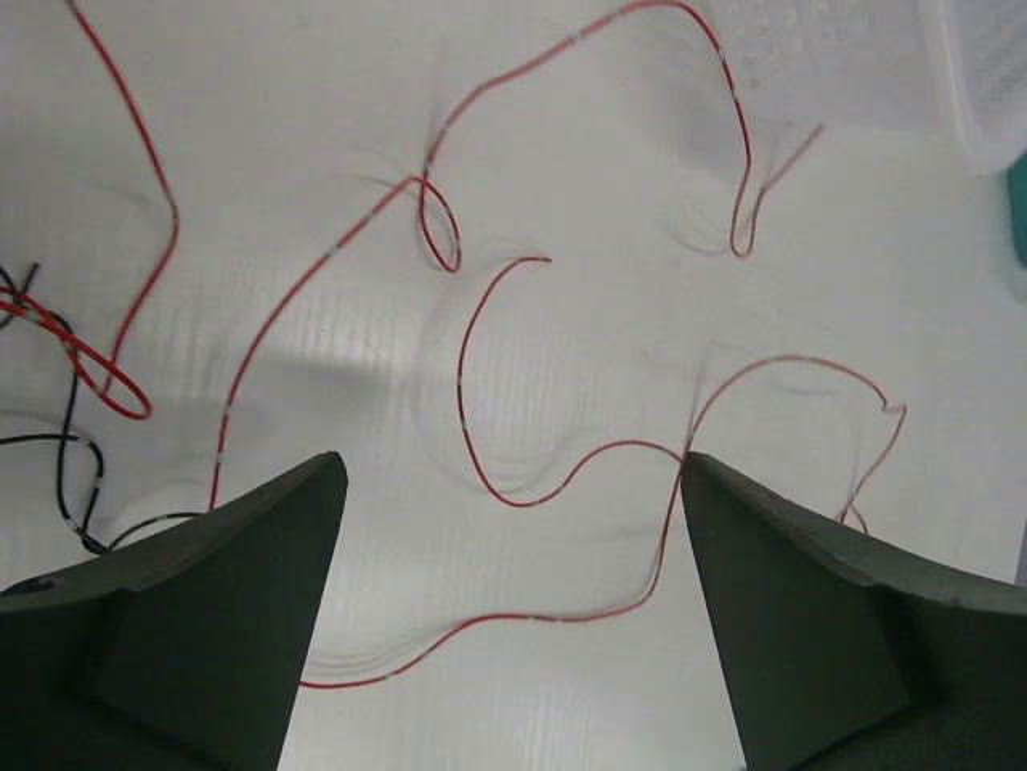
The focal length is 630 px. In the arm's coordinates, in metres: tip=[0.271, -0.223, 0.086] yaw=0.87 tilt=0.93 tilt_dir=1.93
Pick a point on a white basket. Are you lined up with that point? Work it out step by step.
White basket: at (928, 65)
Where the gripper would land if lowered straight down: (387, 424)
Offset right in the picture ≈ 0.138 m
Offset up in the picture ≈ 0.112 m
Picture right, in the arm's axes = (cos(yaw), sin(yaw)) = (cos(0.87), sin(0.87)) = (0.645, 0.764)
Picture up, in the arm's axes = (-sin(yaw), cos(yaw)) = (-0.764, 0.645)
Move = offset right * picture right + offset up * picture up = 0.138 * (0.645, 0.764) + 0.112 * (-0.764, 0.645) = (0.003, 0.178) m
New position = tip + move = (0.271, -0.223) + (0.003, 0.178) = (0.274, -0.045) m
Length of the move = sqrt(0.003^2 + 0.178^2) = 0.178 m
Lined up (within 0.02 m)? 0.178 >= 0.02, so no
